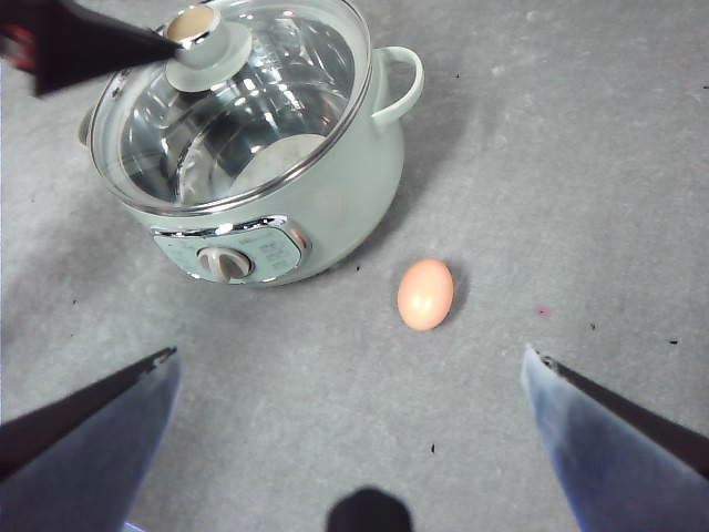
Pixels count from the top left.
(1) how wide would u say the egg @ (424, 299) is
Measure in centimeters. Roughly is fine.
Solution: 4 centimeters
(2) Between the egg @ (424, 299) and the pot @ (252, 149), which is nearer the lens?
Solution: The egg
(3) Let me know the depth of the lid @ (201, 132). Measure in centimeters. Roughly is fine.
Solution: 47 centimeters
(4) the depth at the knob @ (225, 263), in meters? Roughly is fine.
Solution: 0.37 meters
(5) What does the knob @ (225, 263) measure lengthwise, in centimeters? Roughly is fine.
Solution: 4 centimeters
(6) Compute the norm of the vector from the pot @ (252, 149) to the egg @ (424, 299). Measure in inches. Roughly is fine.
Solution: 10 inches
